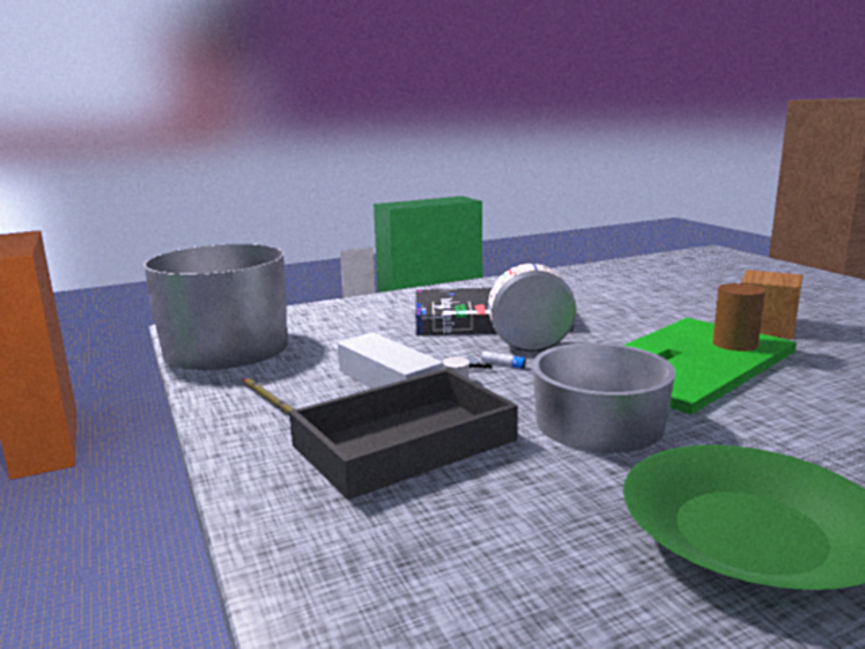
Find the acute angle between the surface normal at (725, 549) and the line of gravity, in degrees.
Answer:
0
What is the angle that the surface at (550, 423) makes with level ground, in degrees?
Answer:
84
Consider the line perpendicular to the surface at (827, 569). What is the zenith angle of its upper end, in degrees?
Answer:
28
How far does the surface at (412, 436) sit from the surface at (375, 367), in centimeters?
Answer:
15.0
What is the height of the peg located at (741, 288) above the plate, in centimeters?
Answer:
5.6
